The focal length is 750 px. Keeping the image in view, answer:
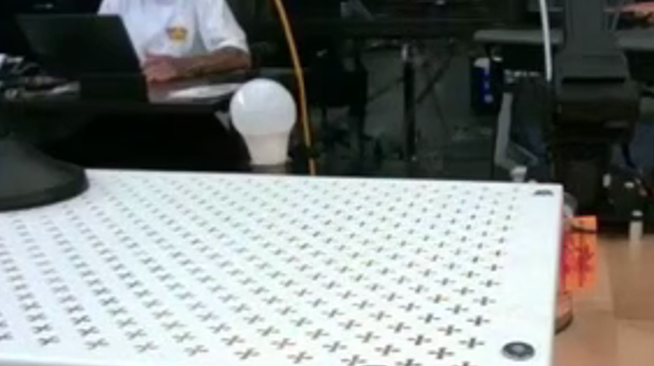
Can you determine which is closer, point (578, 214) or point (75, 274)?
point (75, 274)

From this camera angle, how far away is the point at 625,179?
0.726 m

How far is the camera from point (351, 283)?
274 millimetres

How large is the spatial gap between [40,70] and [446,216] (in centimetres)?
263.3

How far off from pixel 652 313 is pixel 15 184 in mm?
426

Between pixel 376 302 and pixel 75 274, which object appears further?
pixel 75 274

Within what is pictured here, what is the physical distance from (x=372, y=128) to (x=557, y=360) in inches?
128.64

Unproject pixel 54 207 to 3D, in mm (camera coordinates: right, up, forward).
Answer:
(-131, -14, 398)

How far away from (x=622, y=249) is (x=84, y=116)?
6.666 ft

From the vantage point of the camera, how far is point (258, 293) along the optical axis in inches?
10.72

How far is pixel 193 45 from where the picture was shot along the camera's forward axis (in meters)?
2.886

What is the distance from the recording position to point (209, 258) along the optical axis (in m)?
0.312

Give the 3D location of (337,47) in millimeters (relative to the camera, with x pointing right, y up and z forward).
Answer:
(66, 619, 3604)

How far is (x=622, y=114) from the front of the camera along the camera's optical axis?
0.669 meters

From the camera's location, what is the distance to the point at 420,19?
3571 mm

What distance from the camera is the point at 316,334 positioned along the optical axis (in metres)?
0.234

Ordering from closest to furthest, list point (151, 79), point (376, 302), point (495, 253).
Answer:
point (376, 302)
point (495, 253)
point (151, 79)

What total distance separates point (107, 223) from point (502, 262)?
18.6cm

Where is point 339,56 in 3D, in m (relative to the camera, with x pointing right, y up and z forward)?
(0.076, 0.579, 3.614)

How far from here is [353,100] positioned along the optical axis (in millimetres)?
3638

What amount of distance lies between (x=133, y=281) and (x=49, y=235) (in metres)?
0.078

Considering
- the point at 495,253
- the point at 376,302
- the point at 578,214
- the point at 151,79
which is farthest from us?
the point at 151,79

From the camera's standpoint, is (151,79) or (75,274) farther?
(151,79)
